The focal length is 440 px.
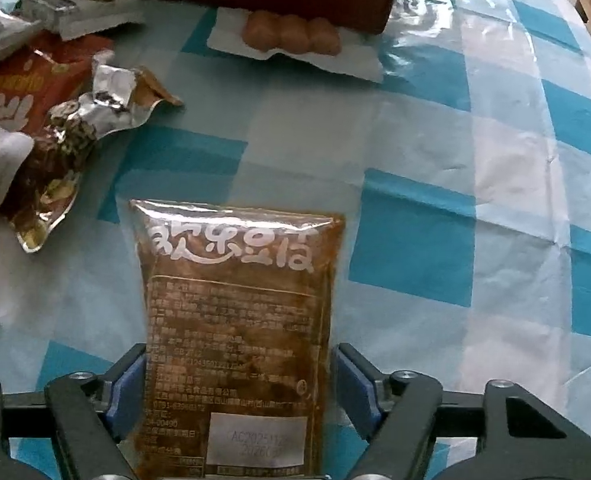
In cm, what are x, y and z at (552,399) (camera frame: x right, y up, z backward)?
(11.2, -6.6, -15.7)

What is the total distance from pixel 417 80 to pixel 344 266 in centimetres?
12.4

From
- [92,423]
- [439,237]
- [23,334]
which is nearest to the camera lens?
[92,423]

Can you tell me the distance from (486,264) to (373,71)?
0.380ft

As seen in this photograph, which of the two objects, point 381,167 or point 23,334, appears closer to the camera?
point 23,334

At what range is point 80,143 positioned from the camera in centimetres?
17.4

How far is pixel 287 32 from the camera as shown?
21.8 centimetres

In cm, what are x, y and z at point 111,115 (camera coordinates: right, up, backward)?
(-8.2, 5.7, -18.2)

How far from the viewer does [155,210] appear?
0.132 metres

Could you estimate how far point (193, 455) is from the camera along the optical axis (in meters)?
0.113

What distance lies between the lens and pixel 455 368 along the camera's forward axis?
162 mm

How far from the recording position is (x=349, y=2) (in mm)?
226

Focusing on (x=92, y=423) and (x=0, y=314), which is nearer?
(x=92, y=423)

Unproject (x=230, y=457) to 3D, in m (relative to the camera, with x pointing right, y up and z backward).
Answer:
(-0.017, -0.062, -0.114)

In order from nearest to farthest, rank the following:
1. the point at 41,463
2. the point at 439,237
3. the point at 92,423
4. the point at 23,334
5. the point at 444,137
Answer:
the point at 92,423 < the point at 41,463 < the point at 23,334 < the point at 439,237 < the point at 444,137

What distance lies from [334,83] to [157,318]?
0.525ft

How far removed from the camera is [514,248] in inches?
7.37

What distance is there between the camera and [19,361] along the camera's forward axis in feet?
0.492

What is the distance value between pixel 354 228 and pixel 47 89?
0.168 m

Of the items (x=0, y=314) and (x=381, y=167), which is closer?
(x=0, y=314)

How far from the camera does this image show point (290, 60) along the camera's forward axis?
0.231 metres

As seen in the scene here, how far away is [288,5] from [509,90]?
0.143 metres

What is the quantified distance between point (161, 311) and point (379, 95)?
163 mm
